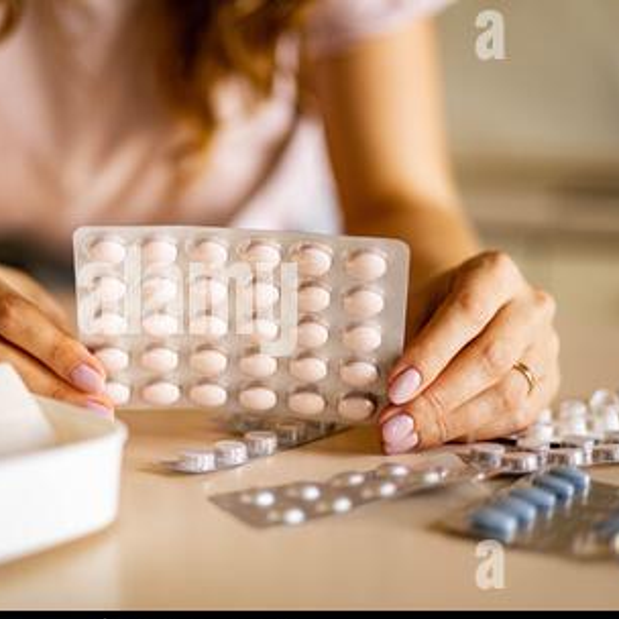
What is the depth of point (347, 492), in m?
0.516
